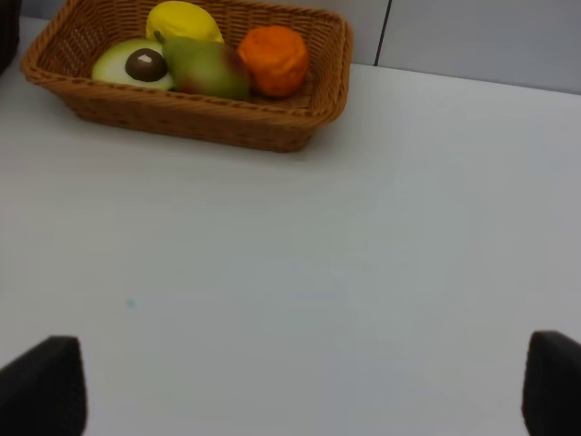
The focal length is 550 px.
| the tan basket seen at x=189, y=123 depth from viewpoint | 521 mm |
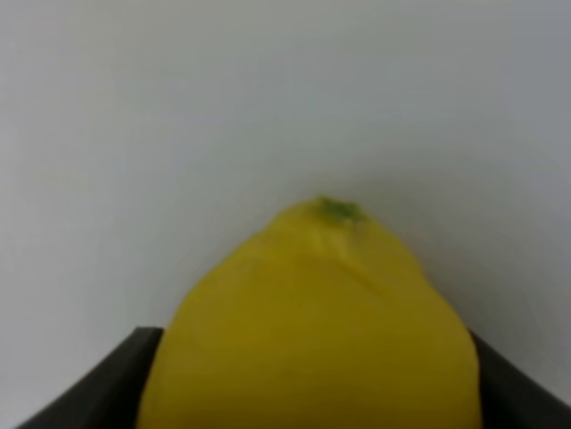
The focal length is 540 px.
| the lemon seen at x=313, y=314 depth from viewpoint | 87 mm |
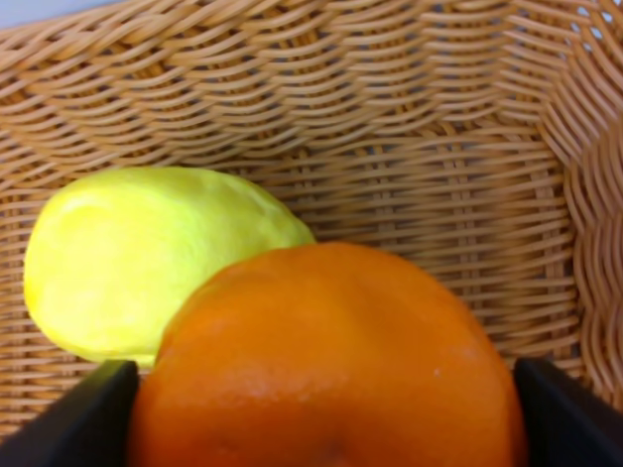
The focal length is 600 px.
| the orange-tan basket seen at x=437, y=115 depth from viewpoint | 192 mm |
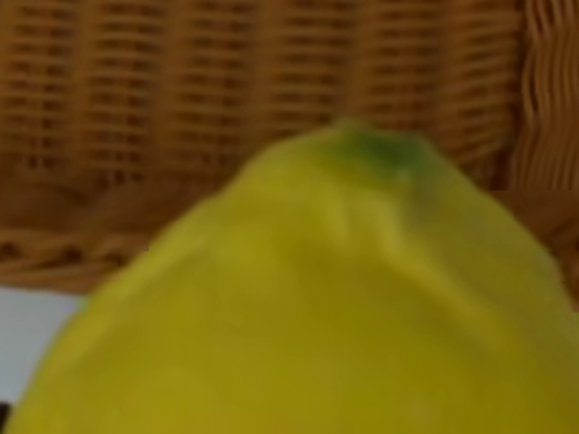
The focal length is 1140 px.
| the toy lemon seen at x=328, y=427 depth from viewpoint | 85 mm |
